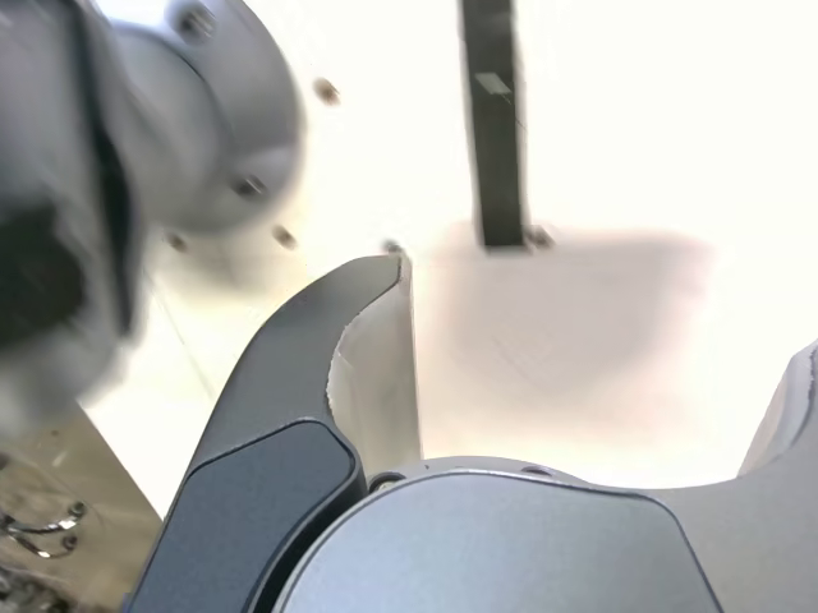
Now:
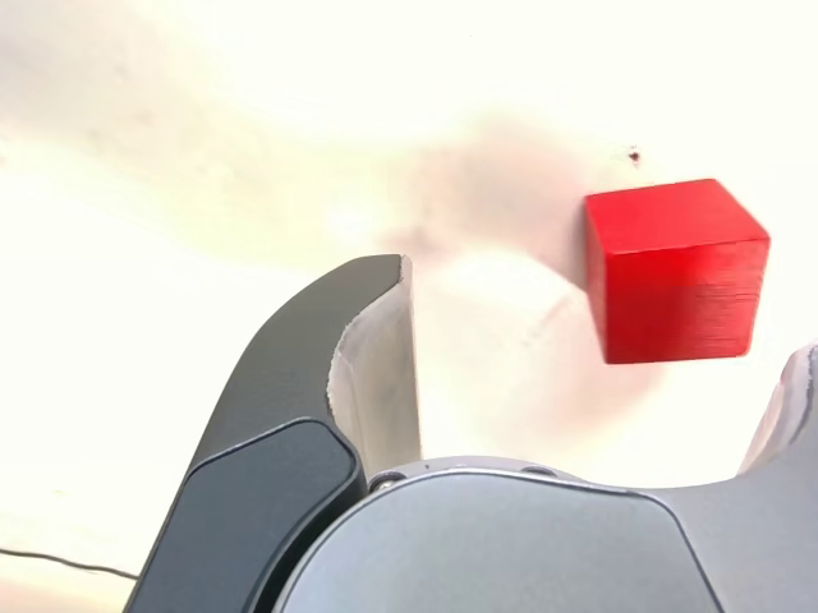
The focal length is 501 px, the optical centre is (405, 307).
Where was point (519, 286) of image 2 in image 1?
out of view
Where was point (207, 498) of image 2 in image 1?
on the gripper
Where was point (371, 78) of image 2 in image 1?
[740, 418]
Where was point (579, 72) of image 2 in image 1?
out of view
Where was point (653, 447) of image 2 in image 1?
out of view
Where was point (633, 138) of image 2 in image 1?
out of view
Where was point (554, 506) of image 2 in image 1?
on the gripper
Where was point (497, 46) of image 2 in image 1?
out of view
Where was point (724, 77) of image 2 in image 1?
out of view
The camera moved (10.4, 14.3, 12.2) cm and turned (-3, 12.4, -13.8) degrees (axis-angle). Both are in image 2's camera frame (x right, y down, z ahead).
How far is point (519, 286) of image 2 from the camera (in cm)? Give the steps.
Match in image 1: out of view, so can't triangulate
Estimated depth ≈ 18.7 cm
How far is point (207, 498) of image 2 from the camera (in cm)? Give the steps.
Match in image 1: it moves with the camera, so can't triangulate
Estimated depth ≈ 6.6 cm
